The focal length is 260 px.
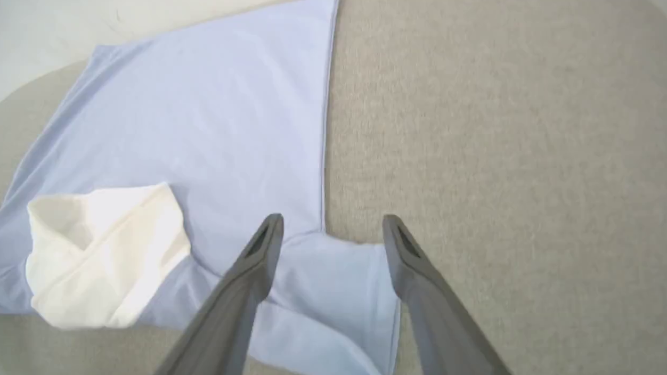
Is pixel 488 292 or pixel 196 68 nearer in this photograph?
pixel 488 292

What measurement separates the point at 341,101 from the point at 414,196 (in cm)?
10.5

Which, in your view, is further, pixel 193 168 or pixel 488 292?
pixel 193 168

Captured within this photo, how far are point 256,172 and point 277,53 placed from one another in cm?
13.9

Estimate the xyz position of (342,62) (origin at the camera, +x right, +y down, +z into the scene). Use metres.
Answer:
(0.008, -0.118, 0.247)

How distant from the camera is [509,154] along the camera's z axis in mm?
181

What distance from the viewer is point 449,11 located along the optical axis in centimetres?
24.7

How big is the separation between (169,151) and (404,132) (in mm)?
219

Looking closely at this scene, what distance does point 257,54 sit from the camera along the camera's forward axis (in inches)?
11.06

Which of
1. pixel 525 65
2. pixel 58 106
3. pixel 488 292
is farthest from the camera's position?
pixel 58 106

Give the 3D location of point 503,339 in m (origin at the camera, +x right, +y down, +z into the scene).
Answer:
(0.096, 0.085, 0.144)

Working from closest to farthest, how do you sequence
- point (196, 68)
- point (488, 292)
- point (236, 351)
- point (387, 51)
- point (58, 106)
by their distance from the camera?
point (236, 351) → point (488, 292) → point (387, 51) → point (196, 68) → point (58, 106)

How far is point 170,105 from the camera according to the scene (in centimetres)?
27.8

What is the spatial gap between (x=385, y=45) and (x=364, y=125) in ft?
0.299

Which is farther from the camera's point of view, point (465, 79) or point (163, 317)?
point (465, 79)

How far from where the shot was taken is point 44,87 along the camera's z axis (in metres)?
0.396

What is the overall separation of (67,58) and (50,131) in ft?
1.610

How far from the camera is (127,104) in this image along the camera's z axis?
300mm

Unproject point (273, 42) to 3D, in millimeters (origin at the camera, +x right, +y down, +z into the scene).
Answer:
(-65, -157, 283)

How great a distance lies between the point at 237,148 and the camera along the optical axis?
0.765 feet

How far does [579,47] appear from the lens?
0.203m

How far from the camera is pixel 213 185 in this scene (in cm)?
22.4

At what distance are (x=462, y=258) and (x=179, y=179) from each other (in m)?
0.235
